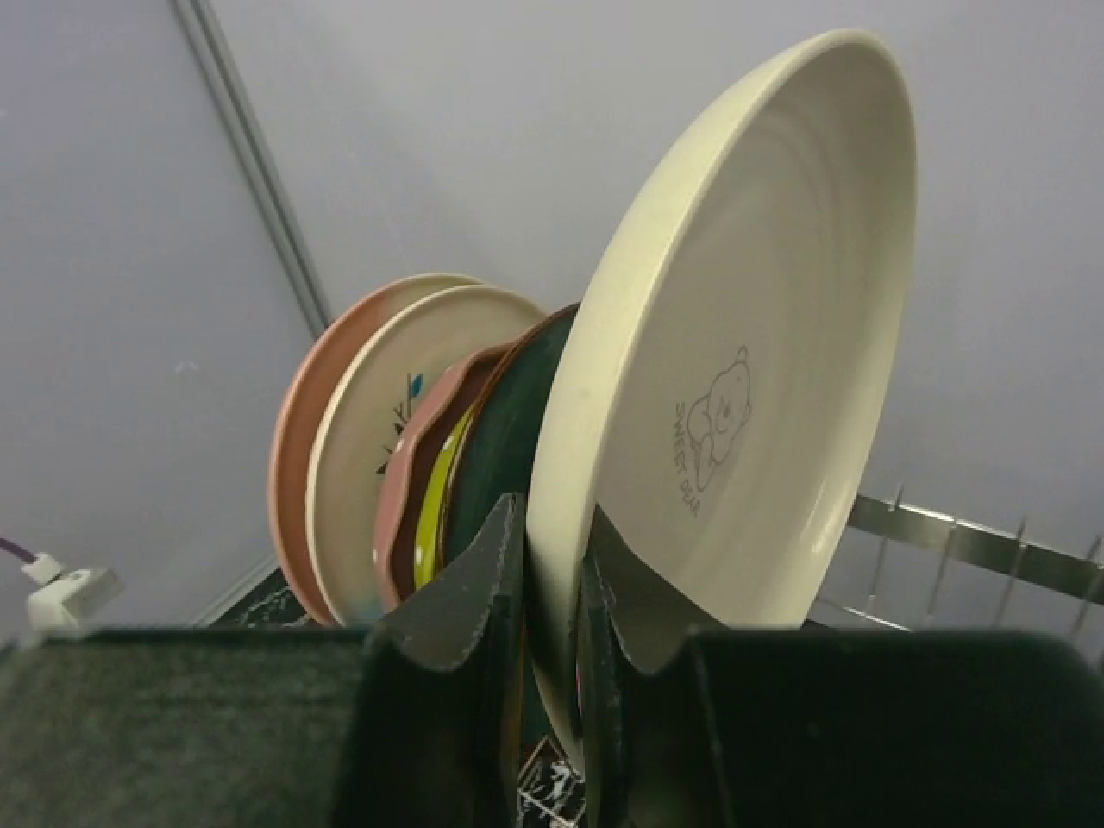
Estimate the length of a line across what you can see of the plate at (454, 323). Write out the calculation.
Physical size ≈ 15.9 cm
Edges: (316, 574), (477, 284)
Size in the image = √((477 - 316)² + (574 - 284)²) = 332 px
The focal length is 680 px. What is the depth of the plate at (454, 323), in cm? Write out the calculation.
Distance = focal length × physical size / size in the image = 680 × 15.9 / 332 = 32.6 cm
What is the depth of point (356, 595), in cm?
30.8
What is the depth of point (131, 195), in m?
0.732
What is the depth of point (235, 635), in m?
0.034
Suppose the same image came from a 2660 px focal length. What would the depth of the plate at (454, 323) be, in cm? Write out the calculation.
Distance = focal length × physical size / size in the image = 2660 × 15.9 / 332 = 127.4 cm
